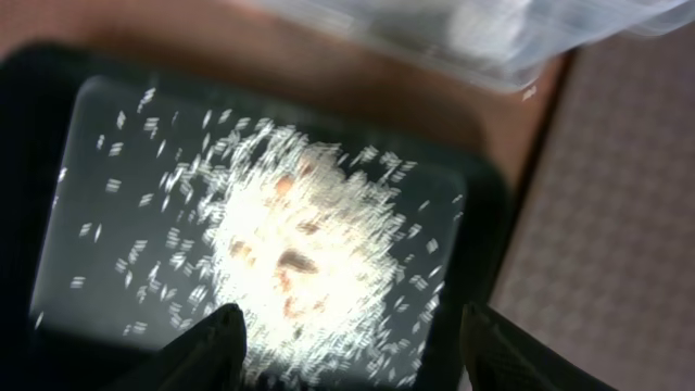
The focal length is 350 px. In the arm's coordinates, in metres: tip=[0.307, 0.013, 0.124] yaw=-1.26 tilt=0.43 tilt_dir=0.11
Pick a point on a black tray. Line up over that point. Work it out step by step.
Black tray: pixel (68, 88)
Spot straight below the gripper: (329, 242)
Offset right in the picture: about -0.155 m
Offset up in the picture: about 0.091 m
Picture right, in the arm's axes = (cos(yaw), sin(yaw)) = (cos(-1.26), sin(-1.26)) = (0.306, -0.952)
Picture up, in the arm's axes = (-sin(yaw), cos(yaw)) = (0.952, 0.306)
Move = offset right * picture right + offset up * picture up = -0.155 * (0.306, -0.952) + 0.091 * (0.952, 0.306) = (0.039, 0.175) m
Target = tip + move = (0.307, 0.013) + (0.039, 0.175) = (0.346, 0.188) m
Distance to move = sqrt(0.039^2 + 0.175^2) = 0.179 m
Lined up already (within 0.02 m)? 0.179 >= 0.02, so no
